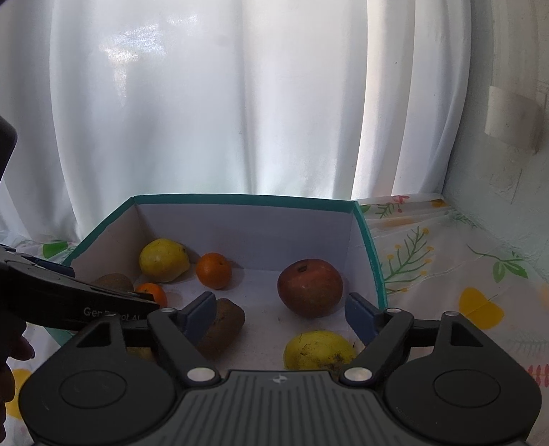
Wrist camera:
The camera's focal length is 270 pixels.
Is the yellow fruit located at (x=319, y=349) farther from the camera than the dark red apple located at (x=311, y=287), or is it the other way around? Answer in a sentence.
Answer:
The dark red apple is the farther one.
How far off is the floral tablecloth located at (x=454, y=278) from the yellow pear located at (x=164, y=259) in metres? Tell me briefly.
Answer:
Somewhere around 0.387 meters.
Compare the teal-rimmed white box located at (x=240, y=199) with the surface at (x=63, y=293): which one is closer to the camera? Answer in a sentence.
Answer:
The surface at (x=63, y=293) is nearer.
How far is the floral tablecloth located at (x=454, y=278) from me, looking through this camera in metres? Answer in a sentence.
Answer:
The floral tablecloth located at (x=454, y=278) sits about 0.305 meters away.
